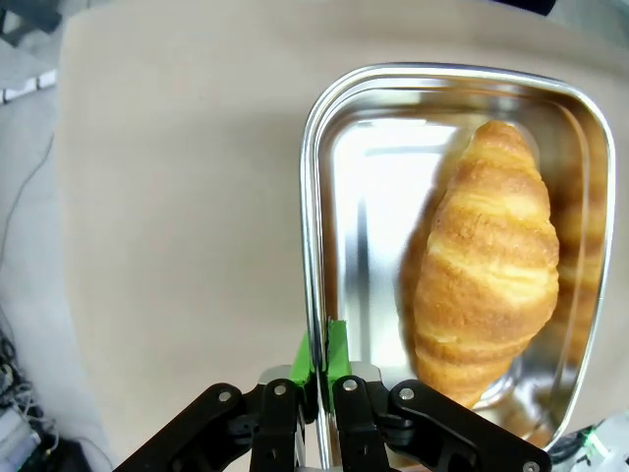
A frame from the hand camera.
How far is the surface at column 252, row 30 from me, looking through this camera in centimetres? 30 cm
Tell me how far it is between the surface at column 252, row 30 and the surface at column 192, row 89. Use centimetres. 8 cm
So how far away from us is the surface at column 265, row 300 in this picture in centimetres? 35 cm
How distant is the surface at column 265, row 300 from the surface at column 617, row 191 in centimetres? 46 cm
